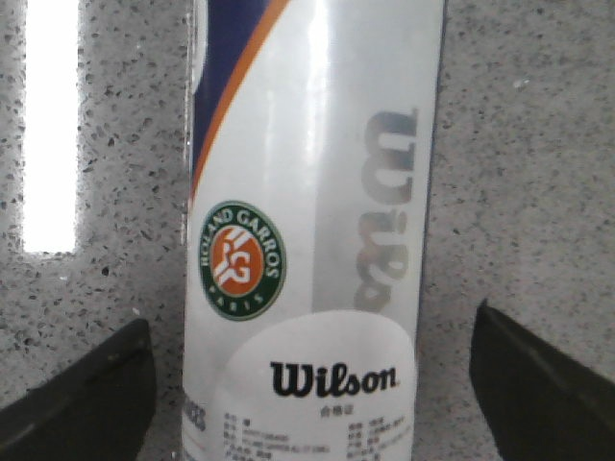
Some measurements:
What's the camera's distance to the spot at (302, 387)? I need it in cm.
The camera is 9.7 cm from the spot at (302, 387).

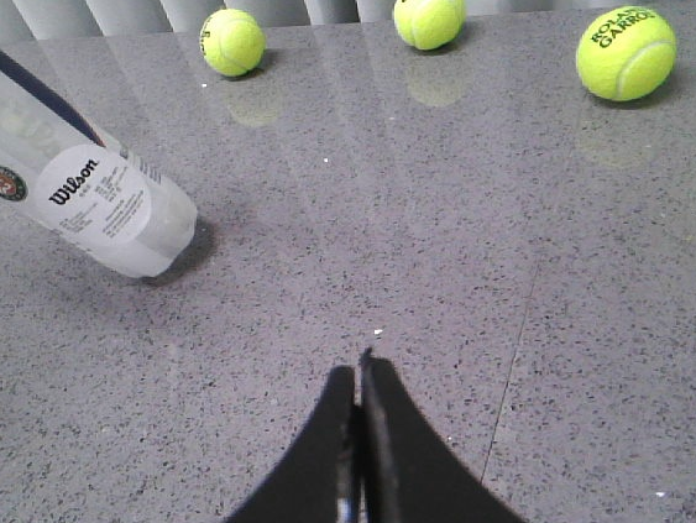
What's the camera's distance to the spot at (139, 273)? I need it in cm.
The camera is 42.1 cm from the spot at (139, 273).

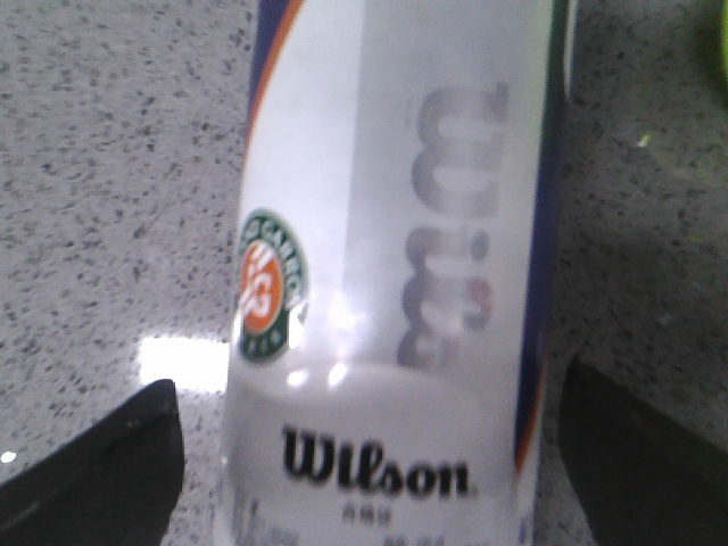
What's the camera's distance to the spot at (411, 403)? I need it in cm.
The camera is 10.1 cm from the spot at (411, 403).

